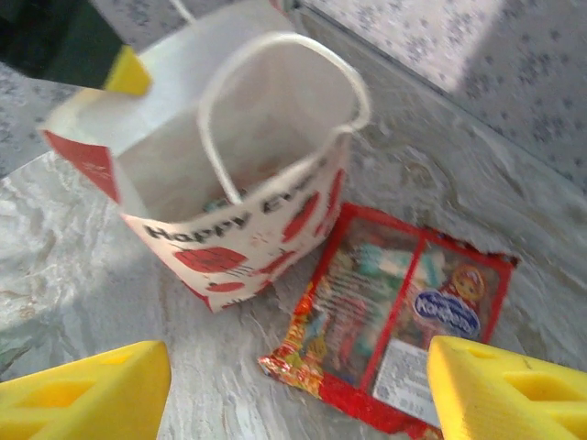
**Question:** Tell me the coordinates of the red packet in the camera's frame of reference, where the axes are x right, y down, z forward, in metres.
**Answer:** (0.110, 0.071, 0.393)

